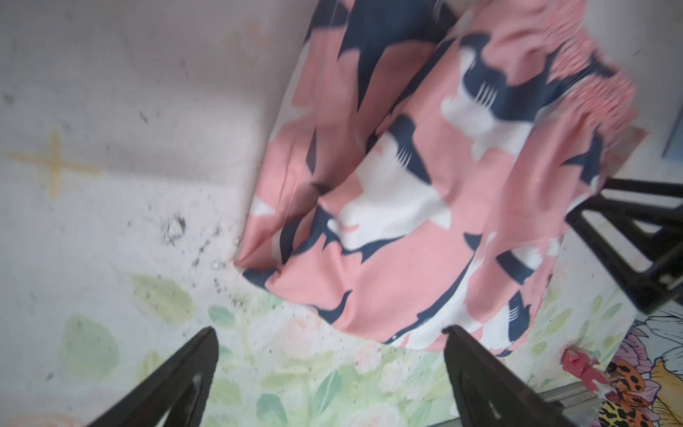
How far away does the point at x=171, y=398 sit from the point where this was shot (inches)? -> approximately 2.7 in
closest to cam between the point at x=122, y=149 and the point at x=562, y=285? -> the point at x=122, y=149
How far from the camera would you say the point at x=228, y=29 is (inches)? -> approximately 4.9 in
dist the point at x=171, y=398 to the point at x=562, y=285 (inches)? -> approximately 17.0 in
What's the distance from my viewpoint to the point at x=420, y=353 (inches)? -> approximately 10.3 in
